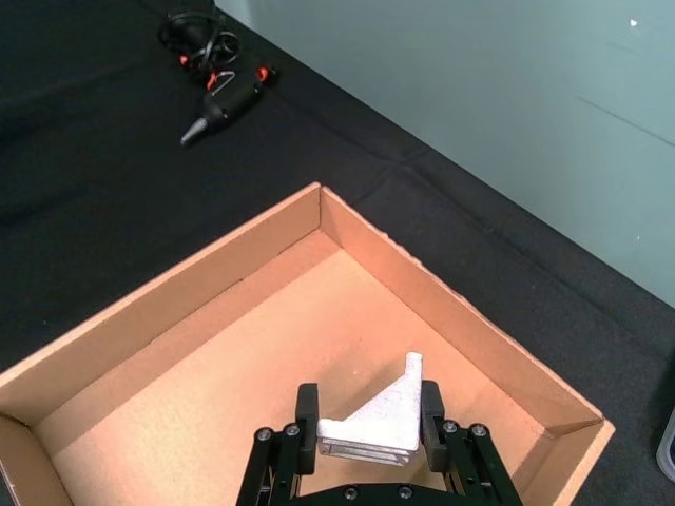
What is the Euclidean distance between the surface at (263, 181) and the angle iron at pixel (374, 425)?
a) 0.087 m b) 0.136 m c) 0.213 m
c)

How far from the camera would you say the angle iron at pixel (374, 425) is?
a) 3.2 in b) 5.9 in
b)

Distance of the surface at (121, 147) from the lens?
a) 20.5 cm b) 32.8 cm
b)

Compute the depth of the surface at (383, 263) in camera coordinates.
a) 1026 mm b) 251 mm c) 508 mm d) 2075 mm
b)

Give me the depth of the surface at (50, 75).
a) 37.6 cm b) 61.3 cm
a)

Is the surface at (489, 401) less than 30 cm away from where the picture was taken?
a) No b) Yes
b)

